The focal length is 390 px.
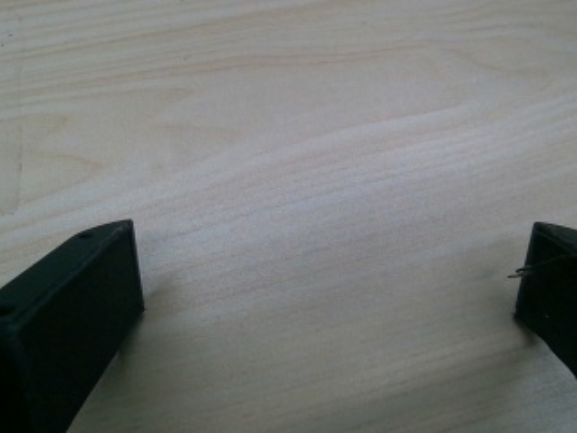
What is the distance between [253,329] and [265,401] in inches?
0.67

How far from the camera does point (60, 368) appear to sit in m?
0.064

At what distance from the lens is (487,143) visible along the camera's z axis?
0.399 ft

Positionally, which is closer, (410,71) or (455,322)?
(455,322)

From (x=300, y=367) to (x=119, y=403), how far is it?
43 millimetres

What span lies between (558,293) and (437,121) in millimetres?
72

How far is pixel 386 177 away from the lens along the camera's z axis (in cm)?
11.7

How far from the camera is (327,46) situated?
141mm

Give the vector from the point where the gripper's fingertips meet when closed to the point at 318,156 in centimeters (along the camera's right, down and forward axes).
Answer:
(-0.2, -2.6, 0.7)

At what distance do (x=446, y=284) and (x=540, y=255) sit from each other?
1.20 inches

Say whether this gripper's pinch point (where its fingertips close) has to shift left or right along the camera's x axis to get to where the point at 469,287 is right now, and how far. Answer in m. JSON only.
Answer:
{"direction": "right", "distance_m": 0.037}

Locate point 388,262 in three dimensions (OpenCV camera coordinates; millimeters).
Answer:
(27, 12, 105)

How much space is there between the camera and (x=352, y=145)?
0.122 m

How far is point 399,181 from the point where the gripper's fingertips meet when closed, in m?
0.028

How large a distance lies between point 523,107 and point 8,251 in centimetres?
16.4

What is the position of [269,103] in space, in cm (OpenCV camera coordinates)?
(-0.6, -3.7, 13.0)

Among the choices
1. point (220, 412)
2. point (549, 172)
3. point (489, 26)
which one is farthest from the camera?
point (489, 26)

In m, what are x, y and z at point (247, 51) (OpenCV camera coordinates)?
(-0.015, -0.059, 0.141)

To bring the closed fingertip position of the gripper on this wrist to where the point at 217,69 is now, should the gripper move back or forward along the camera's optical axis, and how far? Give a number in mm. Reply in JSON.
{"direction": "forward", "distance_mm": 24}

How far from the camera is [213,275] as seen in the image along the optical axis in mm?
105

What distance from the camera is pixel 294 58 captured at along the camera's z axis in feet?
0.456

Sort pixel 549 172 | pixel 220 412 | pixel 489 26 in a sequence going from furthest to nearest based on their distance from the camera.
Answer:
pixel 489 26, pixel 549 172, pixel 220 412

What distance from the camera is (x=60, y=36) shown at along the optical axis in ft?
0.479

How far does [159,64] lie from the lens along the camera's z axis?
139 millimetres

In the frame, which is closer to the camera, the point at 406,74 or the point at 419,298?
the point at 419,298

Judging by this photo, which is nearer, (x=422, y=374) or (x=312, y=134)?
(x=422, y=374)

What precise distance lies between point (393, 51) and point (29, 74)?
12.9 centimetres
